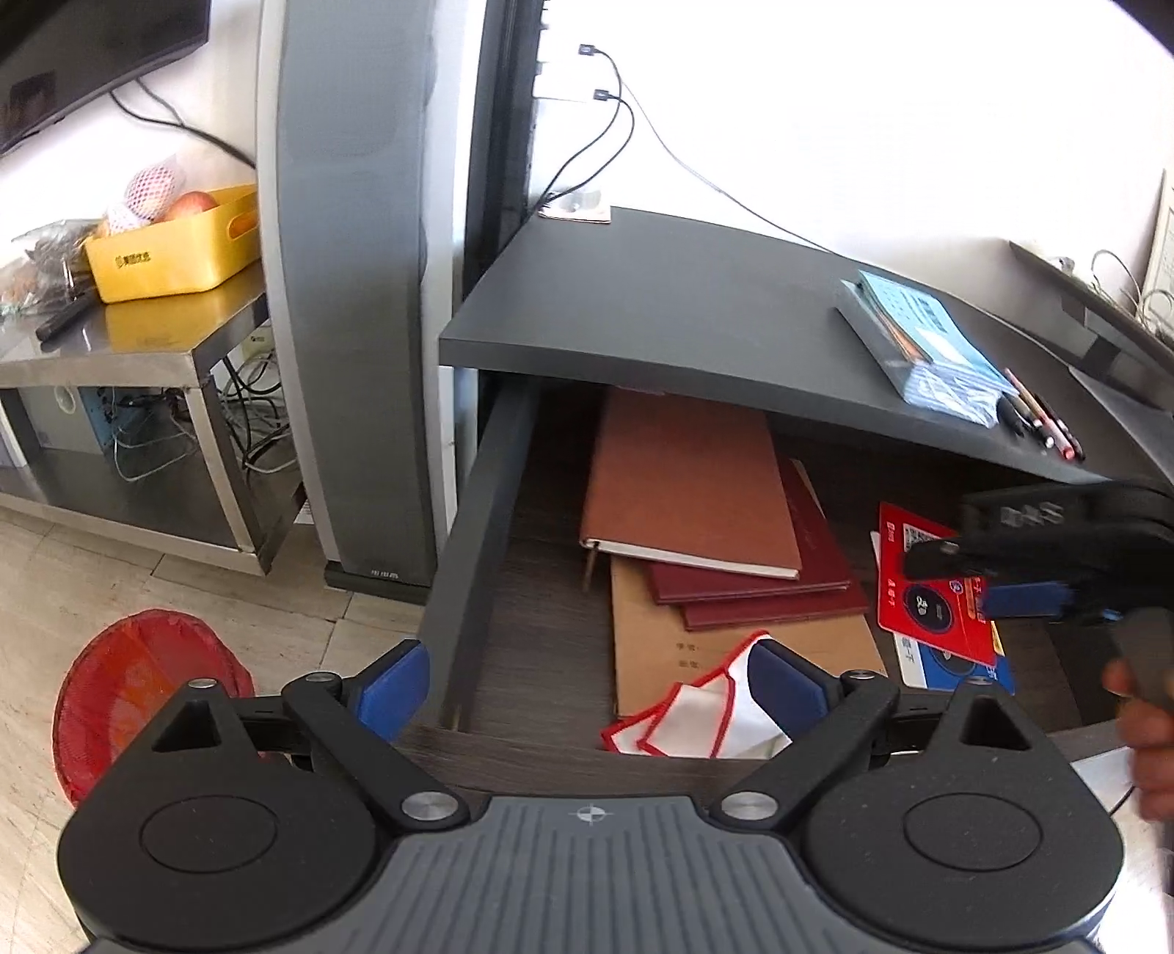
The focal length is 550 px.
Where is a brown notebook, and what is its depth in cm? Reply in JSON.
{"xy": [687, 485], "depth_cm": 40.8}
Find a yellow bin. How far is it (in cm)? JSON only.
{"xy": [193, 253], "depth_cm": 52.5}
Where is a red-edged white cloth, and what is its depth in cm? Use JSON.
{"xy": [711, 717], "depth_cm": 26.8}
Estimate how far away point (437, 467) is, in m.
0.69
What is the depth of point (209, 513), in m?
0.68
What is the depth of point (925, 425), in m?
0.32
